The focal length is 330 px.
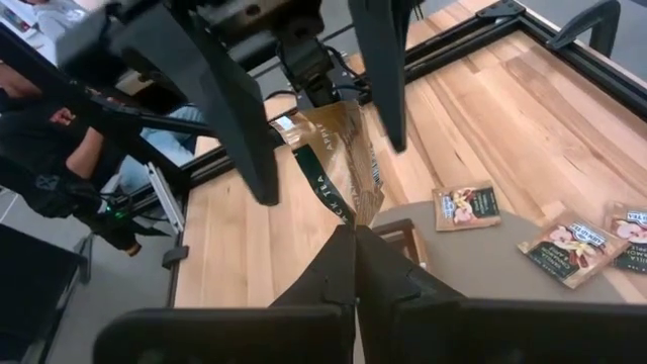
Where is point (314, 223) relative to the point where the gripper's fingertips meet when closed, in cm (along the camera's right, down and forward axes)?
(-2.0, 4.5, 41.2)

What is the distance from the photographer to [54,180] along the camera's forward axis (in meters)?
0.682

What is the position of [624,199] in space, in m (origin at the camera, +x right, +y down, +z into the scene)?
(0.332, 0.017, 0.354)

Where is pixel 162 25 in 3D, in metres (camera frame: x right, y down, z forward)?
(-0.056, -0.056, 0.115)

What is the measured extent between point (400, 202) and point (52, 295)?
240.1 centimetres

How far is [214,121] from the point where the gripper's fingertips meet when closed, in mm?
63

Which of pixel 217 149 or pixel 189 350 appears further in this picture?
pixel 217 149

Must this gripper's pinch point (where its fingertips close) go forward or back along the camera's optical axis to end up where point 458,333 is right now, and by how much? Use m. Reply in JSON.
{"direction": "back", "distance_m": 0.069}

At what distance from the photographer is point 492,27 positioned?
1.892 ft

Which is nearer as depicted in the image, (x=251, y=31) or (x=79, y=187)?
(x=251, y=31)

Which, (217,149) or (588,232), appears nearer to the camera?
(588,232)

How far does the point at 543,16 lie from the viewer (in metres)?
0.540

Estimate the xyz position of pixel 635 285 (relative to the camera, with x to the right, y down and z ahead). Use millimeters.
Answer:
(300, 97, 309)

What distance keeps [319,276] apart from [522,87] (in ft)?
1.815

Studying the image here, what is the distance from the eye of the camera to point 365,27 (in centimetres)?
10.4

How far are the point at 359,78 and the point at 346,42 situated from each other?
1897 millimetres

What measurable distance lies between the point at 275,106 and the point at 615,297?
663 mm

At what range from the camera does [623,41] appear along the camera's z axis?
144.1cm

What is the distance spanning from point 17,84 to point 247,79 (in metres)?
1.621

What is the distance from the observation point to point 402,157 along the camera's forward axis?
0.520 meters

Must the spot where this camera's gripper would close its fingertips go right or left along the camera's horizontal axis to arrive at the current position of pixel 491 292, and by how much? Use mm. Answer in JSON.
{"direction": "right", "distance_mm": 178}

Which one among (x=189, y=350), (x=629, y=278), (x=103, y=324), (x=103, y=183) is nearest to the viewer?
(x=189, y=350)

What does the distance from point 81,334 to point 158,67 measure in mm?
2312

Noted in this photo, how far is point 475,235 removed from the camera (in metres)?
0.401

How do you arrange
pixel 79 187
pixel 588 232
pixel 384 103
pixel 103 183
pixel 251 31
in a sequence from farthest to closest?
1. pixel 103 183
2. pixel 79 187
3. pixel 588 232
4. pixel 251 31
5. pixel 384 103

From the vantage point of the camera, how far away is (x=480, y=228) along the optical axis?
1.320 feet

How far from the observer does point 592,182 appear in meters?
0.377
